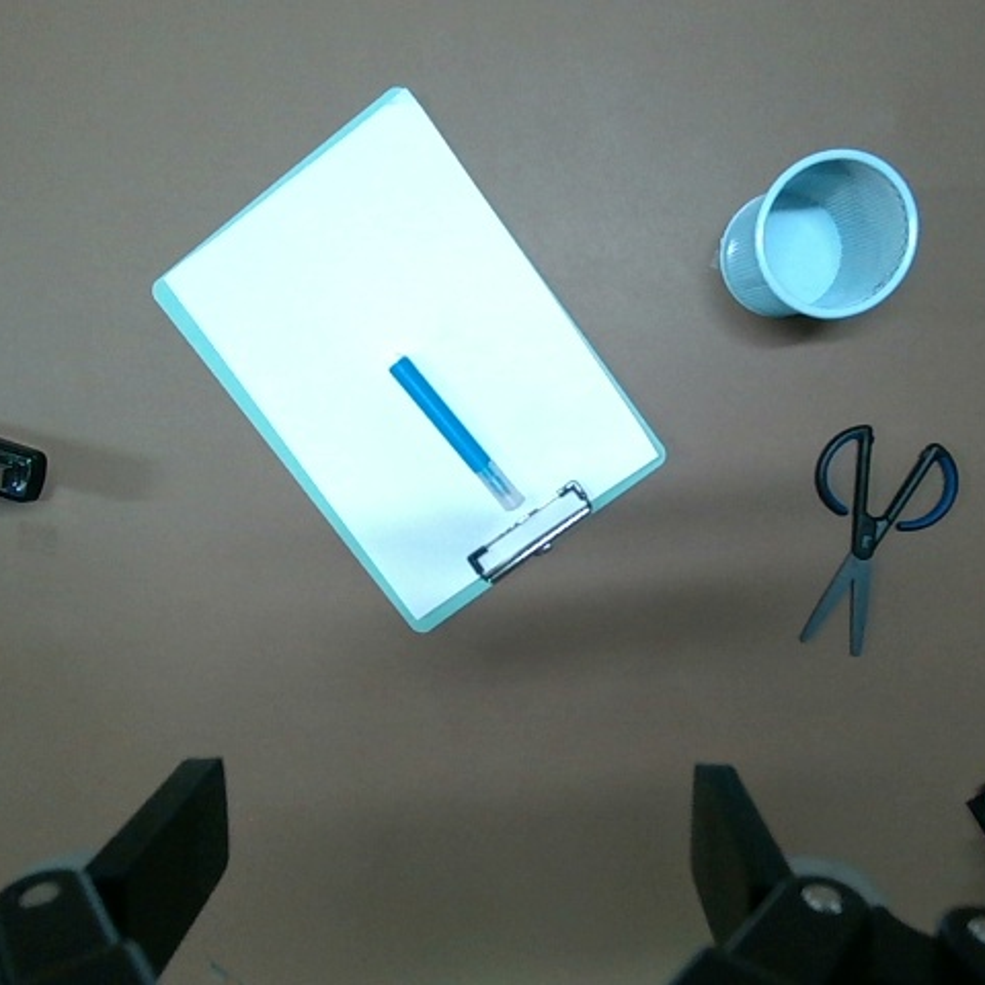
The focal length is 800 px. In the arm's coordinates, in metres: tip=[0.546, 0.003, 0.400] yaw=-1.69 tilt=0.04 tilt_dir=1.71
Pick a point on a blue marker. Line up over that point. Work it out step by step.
Blue marker: at (454, 431)
Where the gripper would land: (522, 509)
Error right in the image ≈ -0.046 m
Error up in the image ≈ 0.055 m
Image right, in the arm's axes = (cos(yaw), sin(yaw)) = (cos(-1.69), sin(-1.69)) = (-0.119, -0.993)
Image up, in the arm's axes = (-sin(yaw), cos(yaw)) = (0.993, -0.119)
Move = error right × image right + error up × image up = -0.046 × (-0.119, -0.993) + 0.055 × (0.993, -0.119) = (0.060, 0.039) m
Goal = tip + move = (0.546, 0.003) + (0.060, 0.039) = (0.606, 0.042) m
Length of the move = √(0.060² + 0.039²) = 0.072 m
Lined up before moving (within 0.02 m)? 0.072 ≥ 0.02, so no
